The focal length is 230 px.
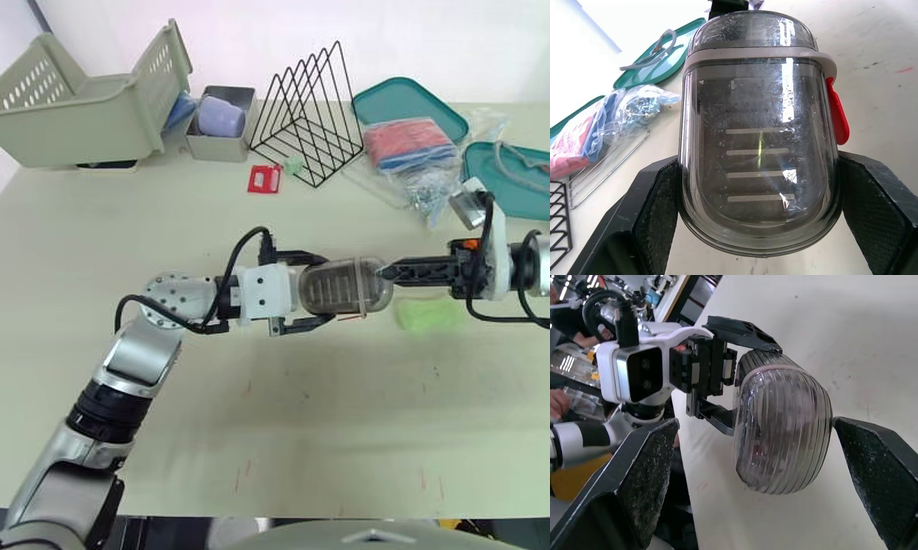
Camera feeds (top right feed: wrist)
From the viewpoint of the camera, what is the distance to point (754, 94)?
90mm

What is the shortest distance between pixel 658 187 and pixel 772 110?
0.050 m

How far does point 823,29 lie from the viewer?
28.5cm

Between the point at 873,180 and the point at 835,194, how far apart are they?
1.8 cm

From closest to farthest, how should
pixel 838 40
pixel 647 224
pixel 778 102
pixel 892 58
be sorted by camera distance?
1. pixel 647 224
2. pixel 778 102
3. pixel 892 58
4. pixel 838 40

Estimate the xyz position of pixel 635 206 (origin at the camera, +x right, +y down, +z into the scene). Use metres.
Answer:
(-0.027, 0.019, 0.061)

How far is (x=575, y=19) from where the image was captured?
80.2 cm

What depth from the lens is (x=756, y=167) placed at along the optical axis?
8.3 cm

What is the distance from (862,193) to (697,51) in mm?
85

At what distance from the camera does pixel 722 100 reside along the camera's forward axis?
0.090m

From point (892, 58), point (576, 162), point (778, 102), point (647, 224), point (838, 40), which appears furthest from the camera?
point (576, 162)

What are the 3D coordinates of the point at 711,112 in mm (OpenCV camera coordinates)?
(-9, -10, 90)

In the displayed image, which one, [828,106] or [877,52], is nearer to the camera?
[828,106]

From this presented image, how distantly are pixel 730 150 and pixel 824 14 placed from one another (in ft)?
1.005

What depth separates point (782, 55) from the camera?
0.313 ft

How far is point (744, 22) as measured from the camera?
105 millimetres

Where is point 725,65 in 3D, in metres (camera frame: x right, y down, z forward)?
(-0.004, -0.030, 0.094)

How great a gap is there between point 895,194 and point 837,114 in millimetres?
50

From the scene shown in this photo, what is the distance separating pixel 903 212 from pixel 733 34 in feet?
0.299

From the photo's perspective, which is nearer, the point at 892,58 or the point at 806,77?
the point at 806,77

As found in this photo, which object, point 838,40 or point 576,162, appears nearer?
point 838,40

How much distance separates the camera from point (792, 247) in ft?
0.263

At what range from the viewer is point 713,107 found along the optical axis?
3.54 inches
